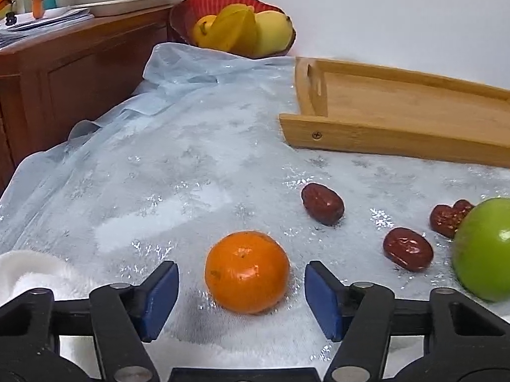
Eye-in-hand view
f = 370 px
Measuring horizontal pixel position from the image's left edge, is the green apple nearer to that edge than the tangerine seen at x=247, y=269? no
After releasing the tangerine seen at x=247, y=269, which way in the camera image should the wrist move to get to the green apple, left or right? right
